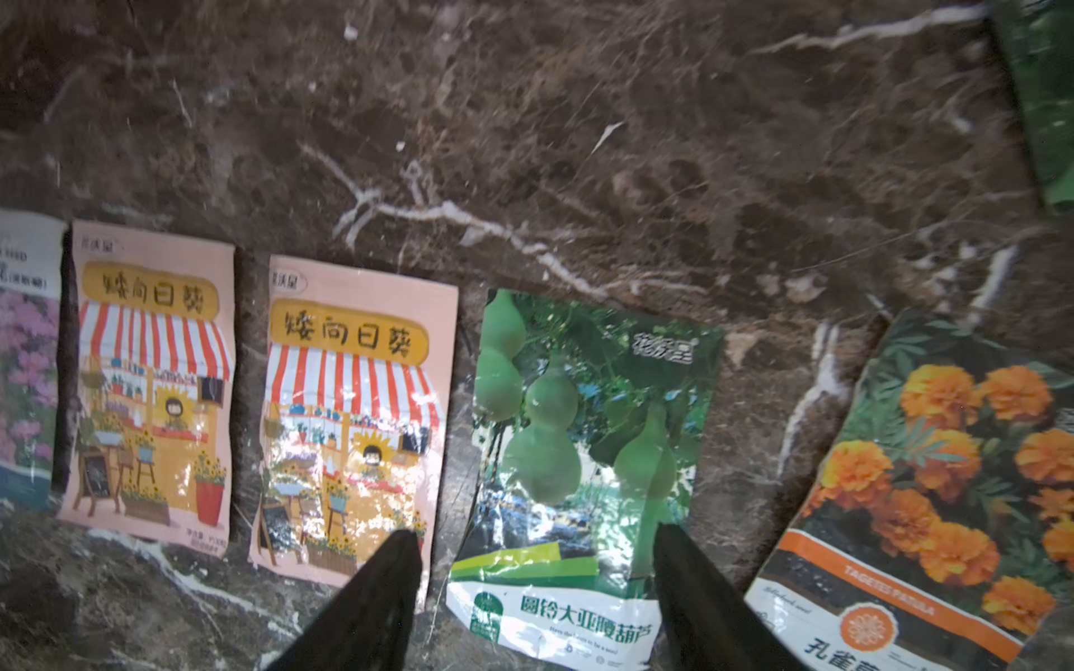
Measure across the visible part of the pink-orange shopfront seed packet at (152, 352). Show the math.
Actual size ≈ 17.3 cm
Endpoints: (143, 536), (158, 233)
Apparent size = √((158 - 143)² + (536 - 233)²) = 303 px
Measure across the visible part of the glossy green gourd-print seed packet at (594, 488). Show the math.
Actual size ≈ 10.3 cm
Endpoints: (481, 468), (688, 505)
Apparent size = √((688 - 481)² + (505 - 468)²) = 210 px
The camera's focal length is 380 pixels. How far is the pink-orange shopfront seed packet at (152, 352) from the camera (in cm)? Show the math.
Depth = focal length × actual size / apparent size = 380 × 17.3 / 303 = 21.7 cm
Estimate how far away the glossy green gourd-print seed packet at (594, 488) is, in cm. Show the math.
Depth = focal length × actual size / apparent size = 380 × 10.3 / 210 = 18.6 cm
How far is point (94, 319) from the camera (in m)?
0.22
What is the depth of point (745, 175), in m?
0.17
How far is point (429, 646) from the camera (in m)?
0.22
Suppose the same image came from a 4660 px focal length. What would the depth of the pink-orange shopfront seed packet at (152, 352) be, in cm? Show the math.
Depth = focal length × actual size / apparent size = 4660 × 17.3 / 303 = 266.1 cm
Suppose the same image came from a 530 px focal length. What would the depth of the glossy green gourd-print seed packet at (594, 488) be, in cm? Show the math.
Depth = focal length × actual size / apparent size = 530 × 10.3 / 210 = 26.0 cm
